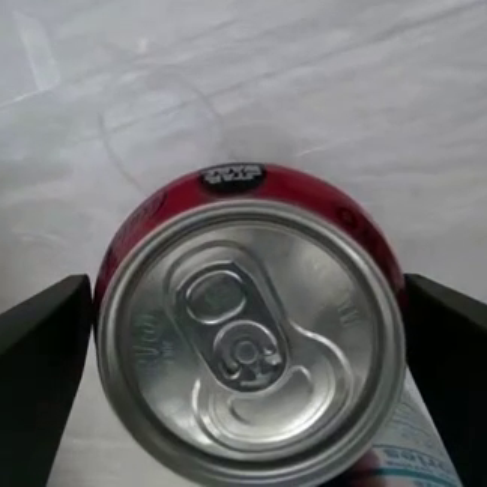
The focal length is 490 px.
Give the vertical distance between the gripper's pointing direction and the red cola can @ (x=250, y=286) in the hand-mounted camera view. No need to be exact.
Up by 15 millimetres.
